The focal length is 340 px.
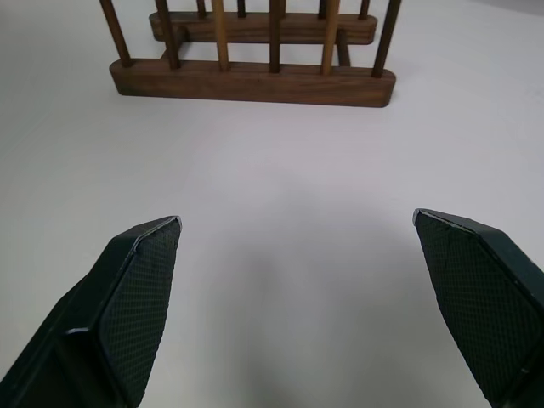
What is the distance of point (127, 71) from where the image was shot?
0.253 meters

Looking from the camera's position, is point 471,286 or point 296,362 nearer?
point 471,286

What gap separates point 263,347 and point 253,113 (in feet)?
0.541

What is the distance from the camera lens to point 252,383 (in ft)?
0.416

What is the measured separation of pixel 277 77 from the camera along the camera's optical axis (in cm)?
24.0

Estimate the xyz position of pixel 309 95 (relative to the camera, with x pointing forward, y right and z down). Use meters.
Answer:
(0.247, 0.031, -0.080)

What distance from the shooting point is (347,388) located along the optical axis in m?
0.117

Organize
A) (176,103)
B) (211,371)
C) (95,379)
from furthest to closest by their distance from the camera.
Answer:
(176,103), (211,371), (95,379)

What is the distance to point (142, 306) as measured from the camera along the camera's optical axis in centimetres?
7.1

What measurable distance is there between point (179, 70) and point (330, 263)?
7.25 inches

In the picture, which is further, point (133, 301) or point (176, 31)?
point (176, 31)

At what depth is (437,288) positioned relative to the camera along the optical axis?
89 millimetres

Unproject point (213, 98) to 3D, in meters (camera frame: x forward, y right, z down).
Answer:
(0.255, -0.041, -0.081)

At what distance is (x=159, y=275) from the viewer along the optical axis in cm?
8.3

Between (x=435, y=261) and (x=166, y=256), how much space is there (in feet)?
0.236

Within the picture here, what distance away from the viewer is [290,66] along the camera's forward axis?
250 millimetres

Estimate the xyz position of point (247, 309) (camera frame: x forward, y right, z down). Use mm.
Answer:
(142, -9, 45)

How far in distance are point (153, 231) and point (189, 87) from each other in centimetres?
19.6

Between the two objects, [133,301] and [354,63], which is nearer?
[133,301]

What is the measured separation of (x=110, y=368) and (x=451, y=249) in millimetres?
78

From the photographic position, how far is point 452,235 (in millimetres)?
81

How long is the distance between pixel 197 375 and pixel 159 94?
0.687 ft

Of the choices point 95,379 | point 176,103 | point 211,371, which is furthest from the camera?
point 176,103
